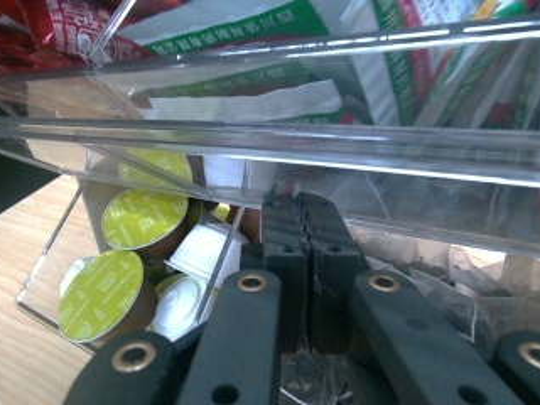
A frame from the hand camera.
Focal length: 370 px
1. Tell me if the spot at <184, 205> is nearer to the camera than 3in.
no
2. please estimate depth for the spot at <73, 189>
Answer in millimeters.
approximately 516mm
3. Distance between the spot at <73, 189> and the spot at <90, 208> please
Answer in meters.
approximately 0.313m
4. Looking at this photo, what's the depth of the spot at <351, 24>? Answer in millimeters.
approximately 76mm
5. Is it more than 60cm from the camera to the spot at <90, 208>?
no
